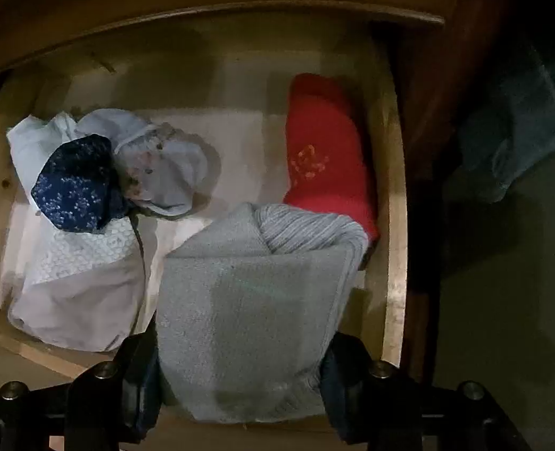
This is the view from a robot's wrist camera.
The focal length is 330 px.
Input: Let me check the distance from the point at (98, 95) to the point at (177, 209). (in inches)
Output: Best guess: 7.2 inches.
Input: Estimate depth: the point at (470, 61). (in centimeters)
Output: Looks like 12.4 centimeters.
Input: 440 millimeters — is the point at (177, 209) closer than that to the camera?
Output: yes
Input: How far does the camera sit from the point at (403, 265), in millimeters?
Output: Roughly 159 millimeters.
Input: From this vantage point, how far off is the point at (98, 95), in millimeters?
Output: Its depth is about 293 millimeters.
